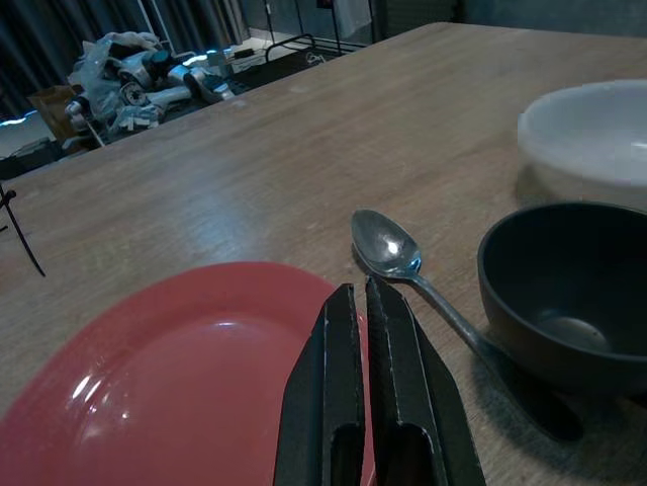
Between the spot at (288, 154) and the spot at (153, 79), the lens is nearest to the spot at (288, 154).
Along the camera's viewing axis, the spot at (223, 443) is 7.8 inches out.
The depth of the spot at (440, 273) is 10.4 inches.
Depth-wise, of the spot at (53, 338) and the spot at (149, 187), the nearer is the spot at (53, 338).
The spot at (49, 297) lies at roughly 12.7 inches from the camera.
